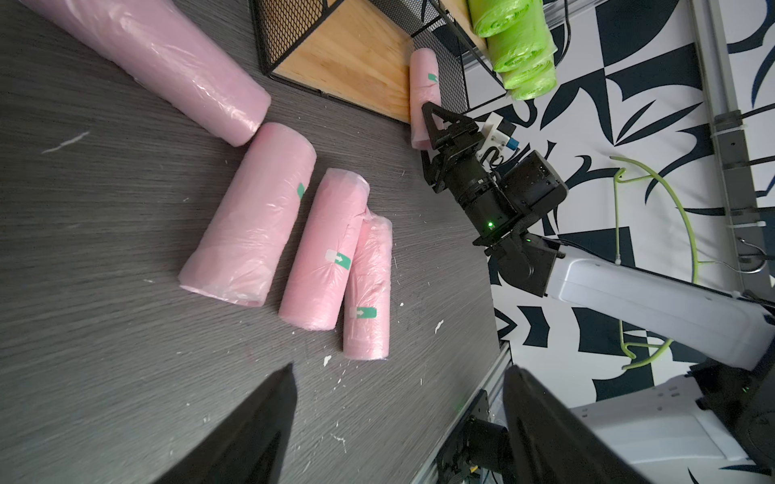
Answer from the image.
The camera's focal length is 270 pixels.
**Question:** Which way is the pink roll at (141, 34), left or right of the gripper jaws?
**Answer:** Left

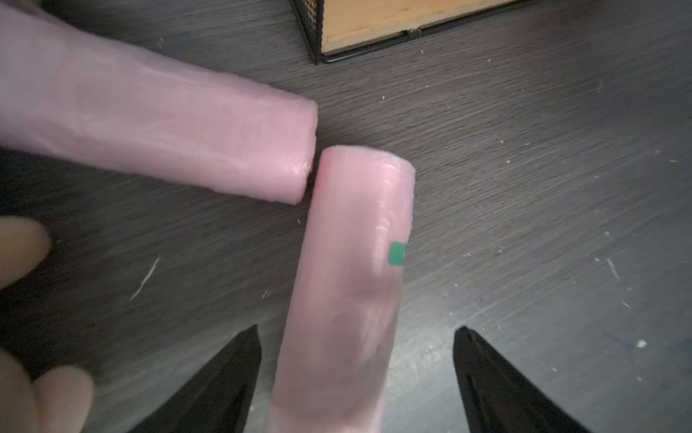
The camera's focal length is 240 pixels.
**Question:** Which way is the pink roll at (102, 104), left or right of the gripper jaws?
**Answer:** Left

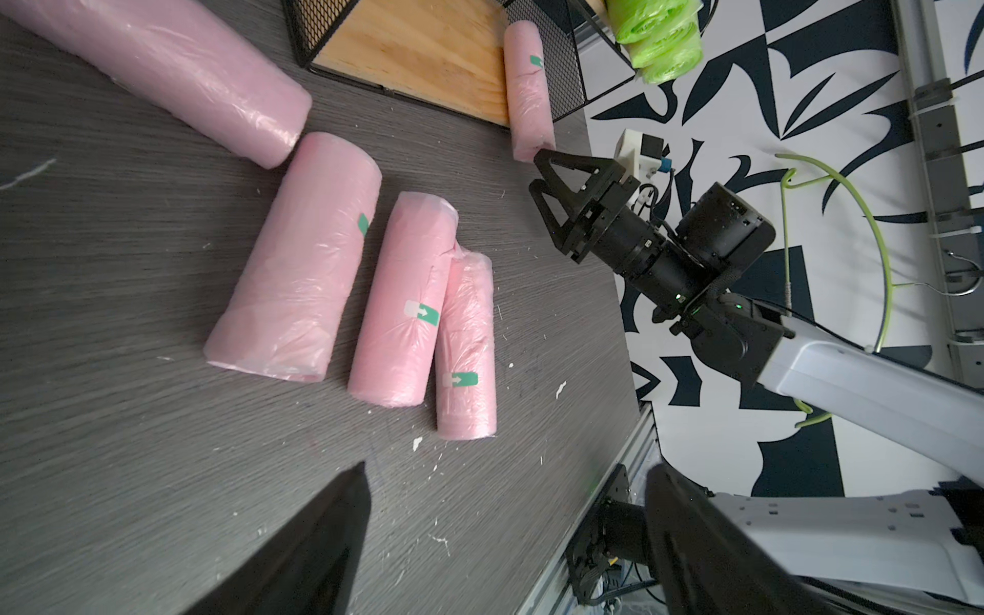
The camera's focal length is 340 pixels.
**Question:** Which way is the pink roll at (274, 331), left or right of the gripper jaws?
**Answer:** Left

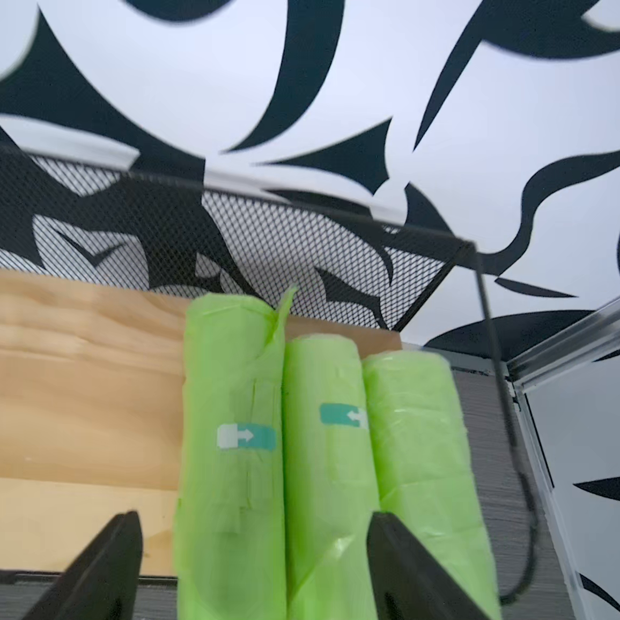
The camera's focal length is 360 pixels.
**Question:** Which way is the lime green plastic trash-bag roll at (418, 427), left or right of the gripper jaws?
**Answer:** Right

